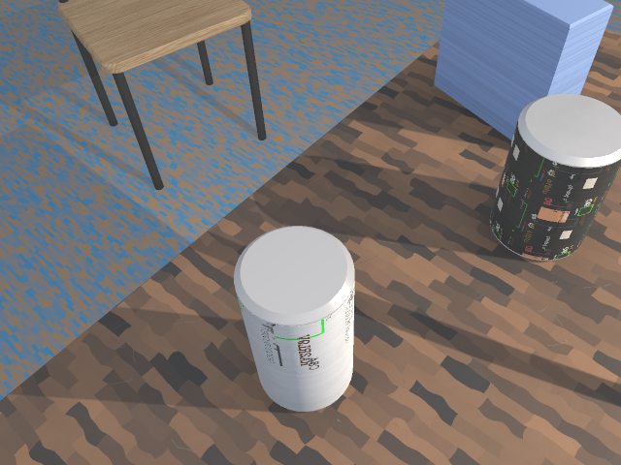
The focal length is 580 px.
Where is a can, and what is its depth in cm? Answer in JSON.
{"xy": [556, 175], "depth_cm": 38.2}
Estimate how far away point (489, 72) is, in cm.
52.1
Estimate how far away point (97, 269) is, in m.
1.618
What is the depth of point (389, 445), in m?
0.369
